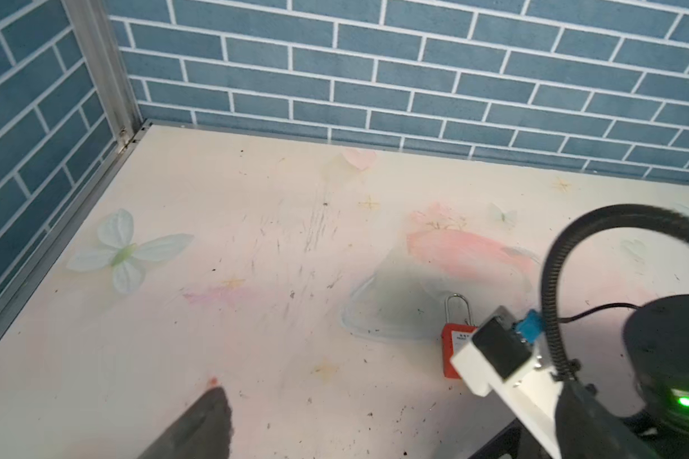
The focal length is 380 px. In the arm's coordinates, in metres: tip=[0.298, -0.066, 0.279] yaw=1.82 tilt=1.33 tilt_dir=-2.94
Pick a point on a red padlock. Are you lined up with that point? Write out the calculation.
Red padlock: at (455, 328)
Going straight down, the gripper lands: below the picture
Offset right in the picture ≈ 0.120 m
Offset up in the picture ≈ 0.167 m
Picture right, in the arm's axes = (cos(yaw), sin(yaw)) = (cos(1.82), sin(1.82)) = (-0.247, 0.969)
Picture up, in the arm's axes = (-sin(yaw), cos(yaw)) = (-0.969, -0.247)
Move = offset right × picture right + offset up × picture up = 0.120 × (-0.247, 0.969) + 0.167 × (-0.969, -0.247) = (-0.191, 0.075) m
New position = tip + move = (0.298, -0.066) + (-0.191, 0.075) = (0.107, 0.009) m
Length of the move = √((-0.191)² + 0.075²) = 0.205 m
Lined up (within 0.02 m)? 0.205 ≥ 0.02, so no
